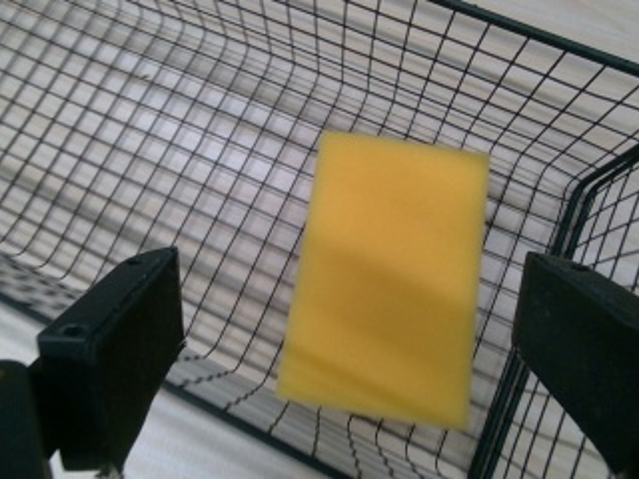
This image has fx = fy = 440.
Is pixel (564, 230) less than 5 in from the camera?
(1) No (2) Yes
1
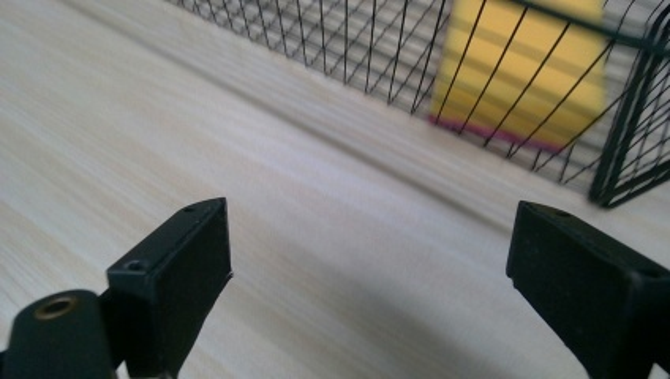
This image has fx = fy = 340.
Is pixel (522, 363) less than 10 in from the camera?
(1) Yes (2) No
1
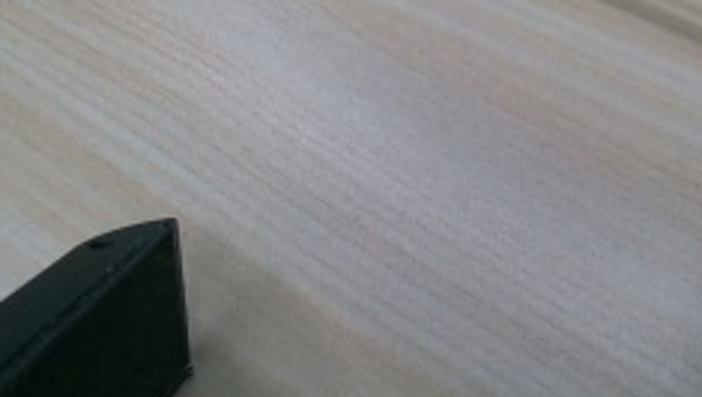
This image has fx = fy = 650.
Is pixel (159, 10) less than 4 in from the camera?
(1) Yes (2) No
2
